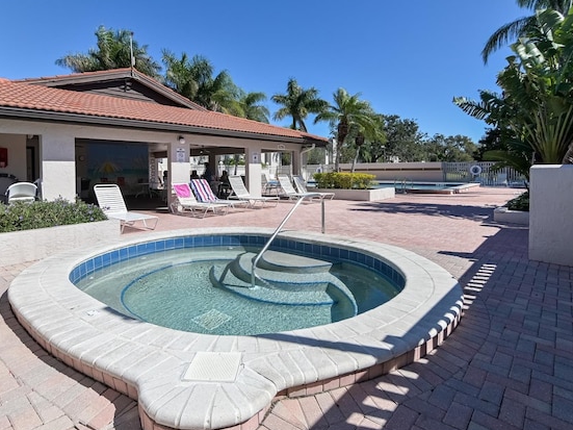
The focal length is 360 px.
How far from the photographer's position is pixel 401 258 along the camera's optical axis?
5.93 meters

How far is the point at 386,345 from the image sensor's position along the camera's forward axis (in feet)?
9.93

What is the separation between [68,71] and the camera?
102 feet

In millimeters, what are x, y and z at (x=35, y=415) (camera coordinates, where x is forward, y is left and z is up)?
(2432, 1688, -1351)

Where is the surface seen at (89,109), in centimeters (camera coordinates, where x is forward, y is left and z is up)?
(1098, 598, 320)

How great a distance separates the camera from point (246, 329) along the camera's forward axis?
14.7 feet

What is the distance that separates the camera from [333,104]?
24834 mm

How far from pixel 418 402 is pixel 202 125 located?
12903 millimetres

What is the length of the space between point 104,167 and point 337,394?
20753 mm

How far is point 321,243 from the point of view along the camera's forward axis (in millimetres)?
7398

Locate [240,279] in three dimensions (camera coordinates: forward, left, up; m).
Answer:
(6.41, 0.81, -1.14)

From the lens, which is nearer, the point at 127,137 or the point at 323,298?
the point at 323,298

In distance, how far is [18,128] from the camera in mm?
9534

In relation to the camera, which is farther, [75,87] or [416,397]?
[75,87]

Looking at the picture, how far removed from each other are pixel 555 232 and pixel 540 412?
16.5 ft

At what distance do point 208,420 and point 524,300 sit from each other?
4226 mm

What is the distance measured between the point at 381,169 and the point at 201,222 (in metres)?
30.7

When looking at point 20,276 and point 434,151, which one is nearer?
point 20,276

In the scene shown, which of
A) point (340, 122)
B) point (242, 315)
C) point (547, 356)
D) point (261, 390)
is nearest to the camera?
point (261, 390)

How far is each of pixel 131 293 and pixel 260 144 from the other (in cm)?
1235

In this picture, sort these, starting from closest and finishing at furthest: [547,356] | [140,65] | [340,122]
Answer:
[547,356] → [340,122] → [140,65]

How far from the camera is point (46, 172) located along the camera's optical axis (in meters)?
9.94

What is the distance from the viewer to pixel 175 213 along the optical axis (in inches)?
508
